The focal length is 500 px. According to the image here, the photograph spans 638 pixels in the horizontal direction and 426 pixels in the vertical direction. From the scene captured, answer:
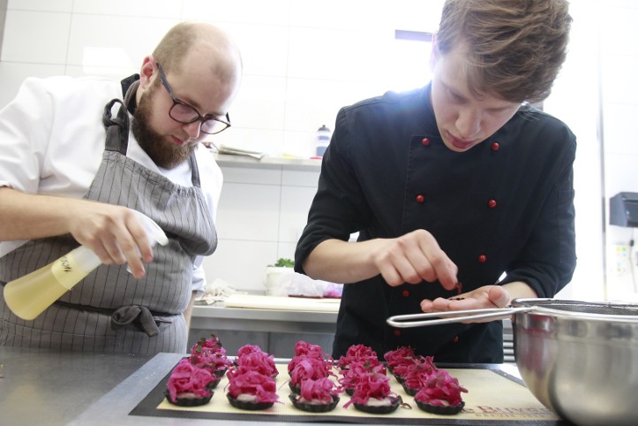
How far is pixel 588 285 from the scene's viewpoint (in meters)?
3.32

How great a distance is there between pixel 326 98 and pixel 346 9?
610 mm

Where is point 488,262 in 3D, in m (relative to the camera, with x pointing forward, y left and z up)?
(1.26, -0.43, -0.13)

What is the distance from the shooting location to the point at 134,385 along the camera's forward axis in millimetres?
859

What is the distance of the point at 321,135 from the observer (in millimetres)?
3033

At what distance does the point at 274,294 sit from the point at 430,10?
7.09ft

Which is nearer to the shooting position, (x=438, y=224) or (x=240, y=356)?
(x=240, y=356)

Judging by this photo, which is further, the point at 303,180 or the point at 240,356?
the point at 303,180

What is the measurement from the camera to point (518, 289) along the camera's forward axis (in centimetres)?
119

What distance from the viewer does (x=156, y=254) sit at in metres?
1.33

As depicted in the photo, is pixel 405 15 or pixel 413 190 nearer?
pixel 413 190

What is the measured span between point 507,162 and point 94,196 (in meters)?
1.05

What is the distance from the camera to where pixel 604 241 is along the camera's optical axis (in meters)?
3.29

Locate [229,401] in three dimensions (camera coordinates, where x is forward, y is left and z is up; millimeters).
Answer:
(810, 147, -311)

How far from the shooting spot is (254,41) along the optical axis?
320 cm

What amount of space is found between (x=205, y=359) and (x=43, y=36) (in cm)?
297

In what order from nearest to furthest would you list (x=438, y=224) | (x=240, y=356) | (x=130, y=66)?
(x=240, y=356) < (x=438, y=224) < (x=130, y=66)

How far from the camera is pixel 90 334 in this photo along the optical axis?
121cm

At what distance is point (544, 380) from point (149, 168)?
1143 millimetres

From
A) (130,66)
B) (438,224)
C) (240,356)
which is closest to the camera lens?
(240,356)

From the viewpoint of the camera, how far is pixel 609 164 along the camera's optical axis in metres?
3.35

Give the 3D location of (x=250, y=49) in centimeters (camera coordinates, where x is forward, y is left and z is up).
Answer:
(319, 44, 104)

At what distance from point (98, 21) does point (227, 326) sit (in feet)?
7.16
